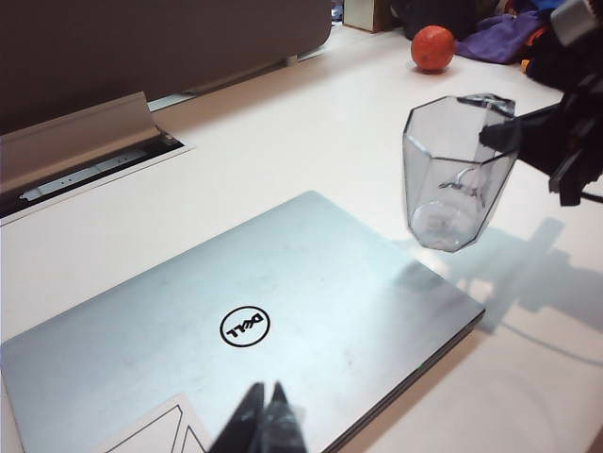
In the direction the gripper is pointing, how far off is the laptop lid at column 284, row 302? Answer in a sentence.
Answer: The laptop lid at column 284, row 302 lies ahead of the gripper tips, along the gripper axis, by 219 mm.
